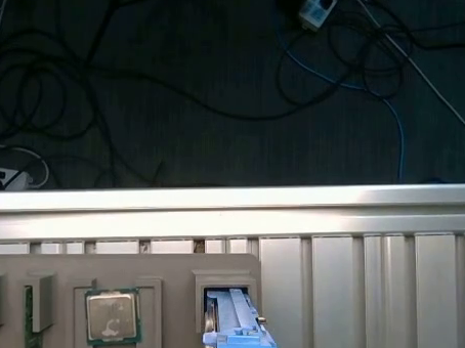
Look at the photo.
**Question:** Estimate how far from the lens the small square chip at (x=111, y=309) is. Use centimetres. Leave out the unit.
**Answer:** 28

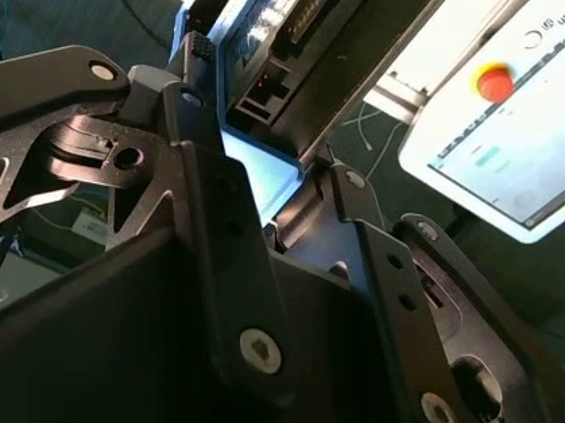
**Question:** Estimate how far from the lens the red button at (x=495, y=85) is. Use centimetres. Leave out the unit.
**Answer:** 49

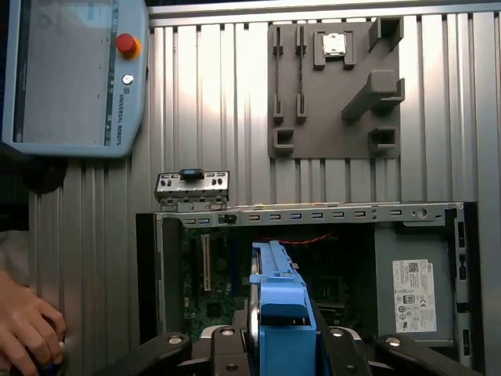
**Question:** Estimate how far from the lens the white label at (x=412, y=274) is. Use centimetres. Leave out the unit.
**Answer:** 33

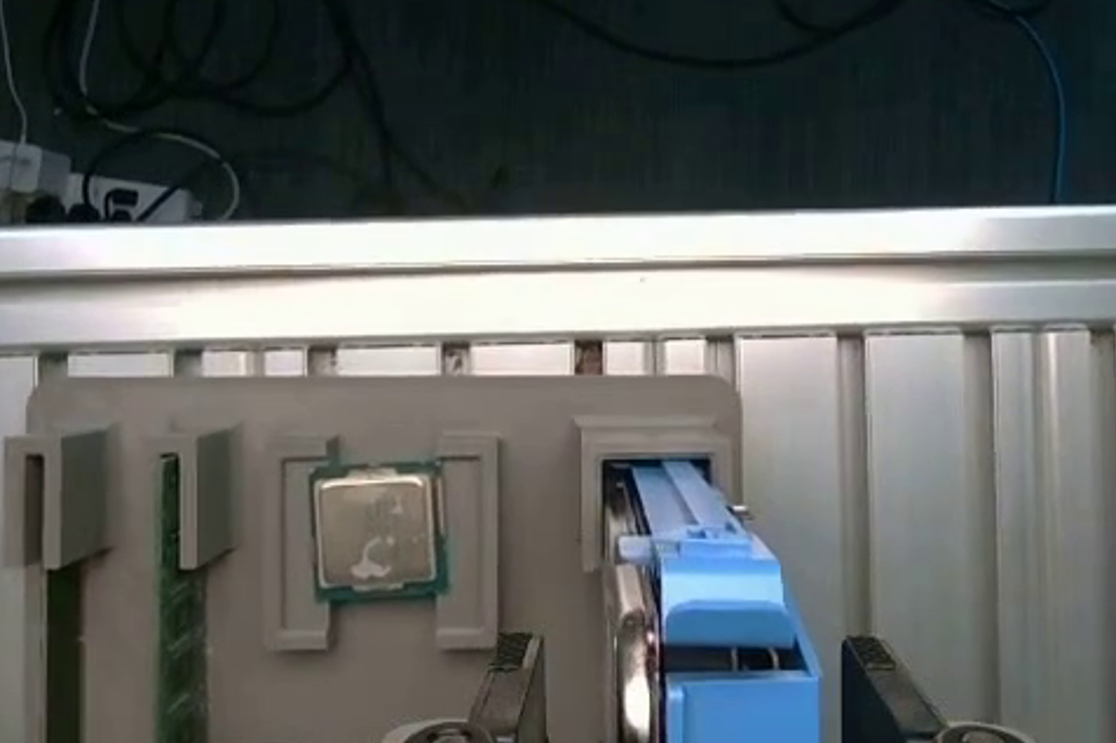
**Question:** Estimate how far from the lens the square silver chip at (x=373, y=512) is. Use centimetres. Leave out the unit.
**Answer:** 26

